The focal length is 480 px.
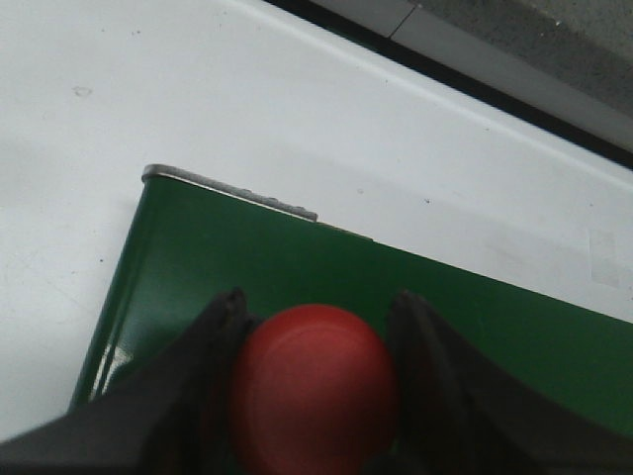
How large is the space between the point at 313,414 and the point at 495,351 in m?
0.18

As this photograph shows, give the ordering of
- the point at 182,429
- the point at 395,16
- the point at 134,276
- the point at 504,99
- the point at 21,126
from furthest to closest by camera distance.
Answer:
1. the point at 504,99
2. the point at 395,16
3. the point at 21,126
4. the point at 134,276
5. the point at 182,429

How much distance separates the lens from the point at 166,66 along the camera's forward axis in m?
0.30

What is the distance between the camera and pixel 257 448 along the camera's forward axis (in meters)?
0.10

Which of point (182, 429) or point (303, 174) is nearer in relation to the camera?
point (182, 429)

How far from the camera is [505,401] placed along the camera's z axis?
7.5cm

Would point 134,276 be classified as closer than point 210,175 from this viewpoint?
Yes

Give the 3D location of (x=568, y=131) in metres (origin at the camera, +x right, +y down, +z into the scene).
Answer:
(0.222, -0.075, 0.432)

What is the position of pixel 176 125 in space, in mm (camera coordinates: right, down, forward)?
(-85, -55, 295)

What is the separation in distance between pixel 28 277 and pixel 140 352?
0.10 m

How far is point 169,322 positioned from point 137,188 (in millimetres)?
107

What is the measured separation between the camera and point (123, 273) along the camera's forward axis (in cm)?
19.8

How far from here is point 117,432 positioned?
0.06 meters

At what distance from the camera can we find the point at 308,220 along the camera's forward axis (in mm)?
232

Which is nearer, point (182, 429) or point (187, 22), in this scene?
point (182, 429)

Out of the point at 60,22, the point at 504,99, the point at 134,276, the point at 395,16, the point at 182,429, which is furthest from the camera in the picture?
the point at 504,99

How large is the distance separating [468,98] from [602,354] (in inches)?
8.53

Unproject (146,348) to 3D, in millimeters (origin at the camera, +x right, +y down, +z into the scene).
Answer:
(-66, 52, 189)

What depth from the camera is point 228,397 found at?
10.4 cm

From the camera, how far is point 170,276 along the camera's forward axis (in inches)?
7.87

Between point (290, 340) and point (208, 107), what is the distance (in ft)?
0.76

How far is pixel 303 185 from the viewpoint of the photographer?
1.037 ft

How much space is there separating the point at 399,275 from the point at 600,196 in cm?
28.2
